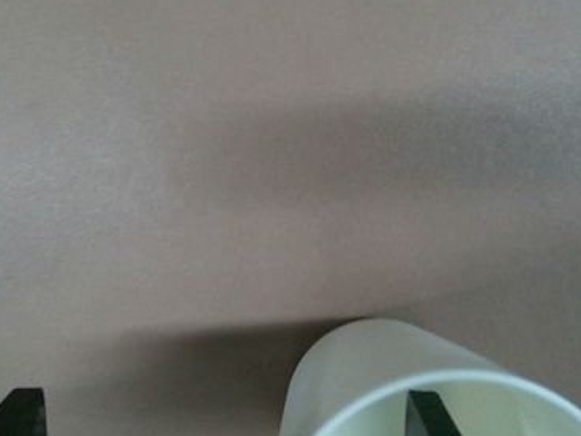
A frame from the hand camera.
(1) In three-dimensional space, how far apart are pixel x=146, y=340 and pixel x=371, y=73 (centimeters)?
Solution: About 11.2 centimeters.
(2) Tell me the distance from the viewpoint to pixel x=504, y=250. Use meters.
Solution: About 0.203 meters from the camera.
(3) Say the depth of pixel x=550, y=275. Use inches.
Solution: The camera is 8.0 inches from pixel x=550, y=275.
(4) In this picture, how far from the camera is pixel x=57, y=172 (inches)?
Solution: About 7.5 inches.
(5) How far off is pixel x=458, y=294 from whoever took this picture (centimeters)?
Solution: Around 20.3 centimeters.
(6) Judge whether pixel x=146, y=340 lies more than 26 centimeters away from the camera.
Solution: No
